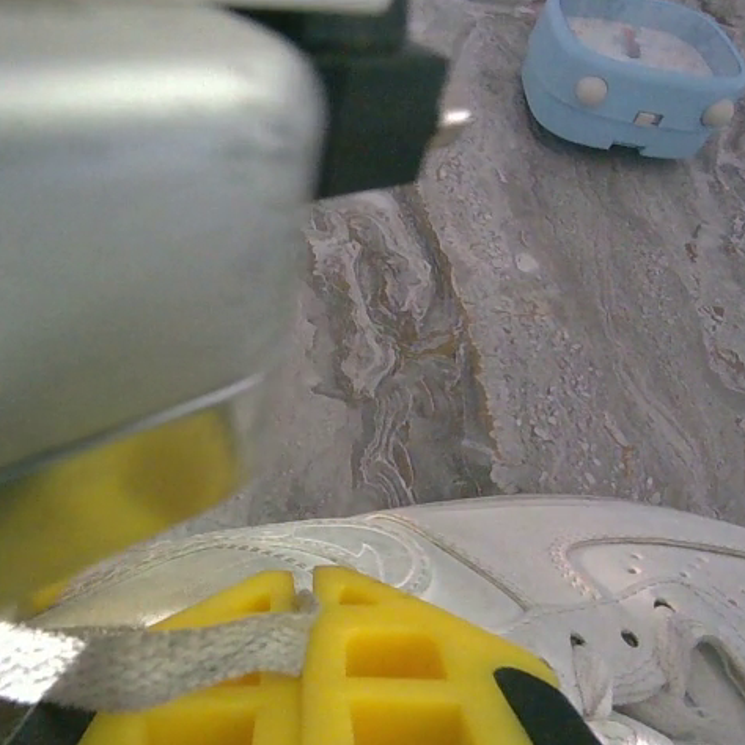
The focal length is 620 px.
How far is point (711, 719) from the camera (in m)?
0.12
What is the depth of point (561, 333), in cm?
25.3
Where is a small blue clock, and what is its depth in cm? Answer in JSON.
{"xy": [624, 69], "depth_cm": 26.5}
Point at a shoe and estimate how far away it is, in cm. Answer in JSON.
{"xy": [659, 612], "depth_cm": 13.6}
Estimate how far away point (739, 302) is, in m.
0.27
